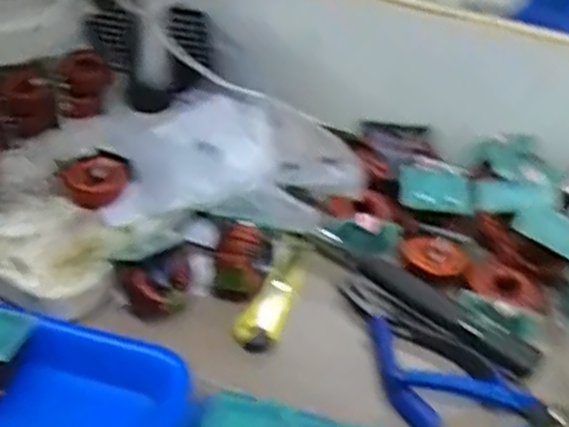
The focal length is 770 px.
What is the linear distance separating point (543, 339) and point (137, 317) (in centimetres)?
27.4

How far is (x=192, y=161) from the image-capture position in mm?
586

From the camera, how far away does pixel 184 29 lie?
0.657 m

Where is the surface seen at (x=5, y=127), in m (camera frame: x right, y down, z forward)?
(-0.227, -0.070, 0.618)

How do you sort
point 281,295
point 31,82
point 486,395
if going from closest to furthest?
1. point 486,395
2. point 281,295
3. point 31,82

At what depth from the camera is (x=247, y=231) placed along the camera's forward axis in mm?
532

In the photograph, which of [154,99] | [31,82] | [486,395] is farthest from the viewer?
[154,99]

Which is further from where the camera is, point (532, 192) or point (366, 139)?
point (366, 139)

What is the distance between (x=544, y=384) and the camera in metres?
0.497

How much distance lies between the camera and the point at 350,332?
54.1 cm

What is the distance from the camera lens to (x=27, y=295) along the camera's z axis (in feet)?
1.637

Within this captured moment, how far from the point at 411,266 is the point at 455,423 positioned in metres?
0.124

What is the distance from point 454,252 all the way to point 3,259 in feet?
1.052

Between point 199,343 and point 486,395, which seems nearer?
point 486,395

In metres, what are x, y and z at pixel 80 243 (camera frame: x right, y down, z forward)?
(-0.142, 0.021, 0.528)

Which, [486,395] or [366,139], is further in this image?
[366,139]

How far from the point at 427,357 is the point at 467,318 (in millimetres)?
39

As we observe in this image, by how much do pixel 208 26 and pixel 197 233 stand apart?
199 millimetres

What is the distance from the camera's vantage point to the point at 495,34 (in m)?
0.718

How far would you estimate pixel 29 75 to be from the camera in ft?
1.959

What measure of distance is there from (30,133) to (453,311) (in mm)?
371

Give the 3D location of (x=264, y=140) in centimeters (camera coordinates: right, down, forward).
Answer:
(-1.6, -5.6, 59.9)

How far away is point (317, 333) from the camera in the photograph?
54.0 cm
